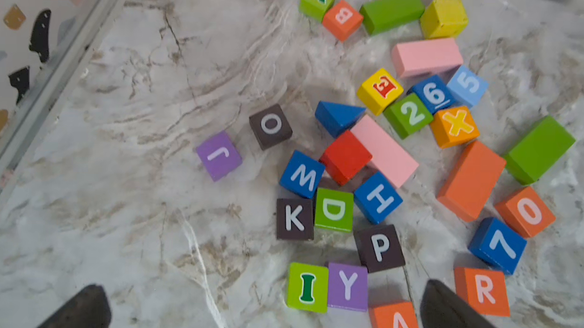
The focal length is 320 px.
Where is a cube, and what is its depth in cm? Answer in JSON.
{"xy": [308, 277], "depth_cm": 23.2}
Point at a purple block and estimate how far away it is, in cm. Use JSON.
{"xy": [217, 152], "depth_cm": 26.9}
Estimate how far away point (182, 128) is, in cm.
29.3
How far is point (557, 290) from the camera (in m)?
0.248
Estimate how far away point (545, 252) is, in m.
0.258
